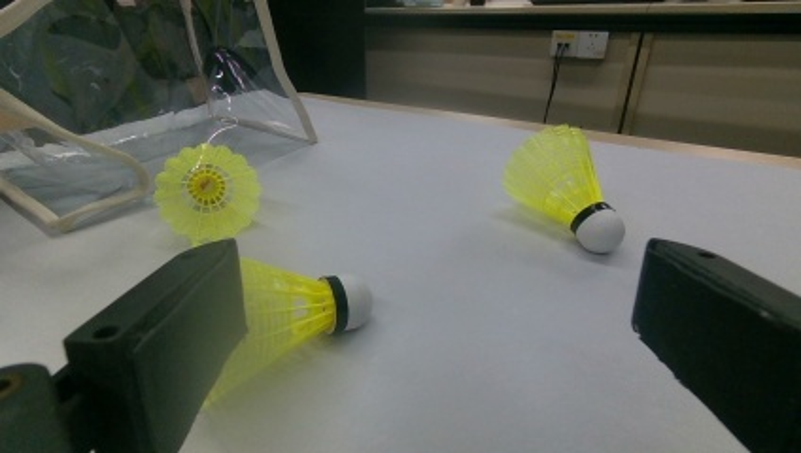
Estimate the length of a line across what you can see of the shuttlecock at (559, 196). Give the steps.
True size ≈ 7.7 cm
Edge pixels: (533, 136), (582, 246)
Apparent size = √((582 − 533)² + (246 − 136)²) = 120 px
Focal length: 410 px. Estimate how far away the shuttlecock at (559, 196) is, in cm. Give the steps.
Depth = focal length × true size / apparent size = 410 × 7.7 / 120 = 26.3 cm
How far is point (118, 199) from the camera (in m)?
0.317
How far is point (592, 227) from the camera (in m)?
0.235
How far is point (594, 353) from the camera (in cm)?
18.0
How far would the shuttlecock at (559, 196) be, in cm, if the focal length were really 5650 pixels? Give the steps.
Depth = focal length × true size / apparent size = 5650 × 7.7 / 120 = 362.5 cm
